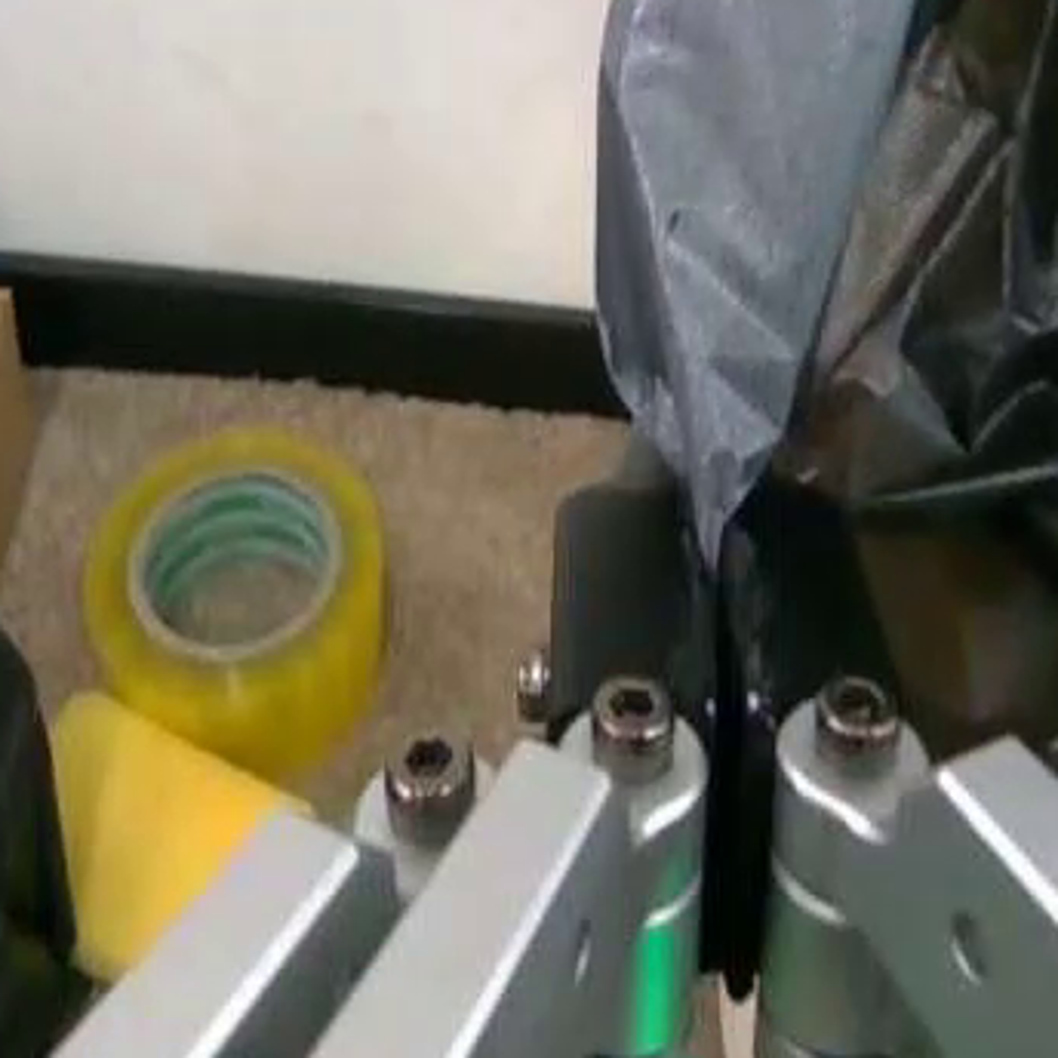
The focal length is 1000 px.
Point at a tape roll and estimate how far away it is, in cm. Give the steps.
Position in the image: (262, 699)
Edges: (102, 522), (380, 654)
Apparent span = sqrt((380 - 102)^2 + (654 - 522)^2) = 308 px
Physical span: about 12.8 cm
Distance from the camera = focal length * physical span / apparent span = 1000 * 12.8 / 308 = 41.6 cm
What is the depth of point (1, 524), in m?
0.464
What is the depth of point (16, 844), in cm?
31.6
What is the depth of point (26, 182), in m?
0.490
